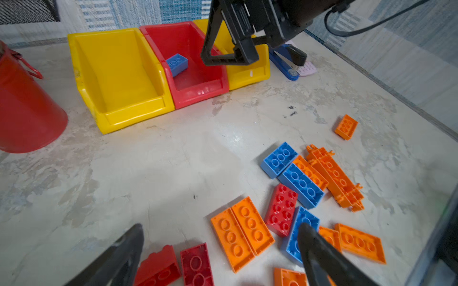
[request] Left or right of the gripper: the blue brick at pixel column 282, row 157?
[reply] right
[request] Which gripper-frame move puts the fingers right at the orange brick at pixel column 256, row 232? Use inches.
[reply] right by 2.1 inches, down by 4.9 inches and forward by 3.3 inches
[request] How much farther forward along the tool axis is the blue brick at pixel column 282, row 157 than the fingertips? Use inches.
[reply] 7.0 inches
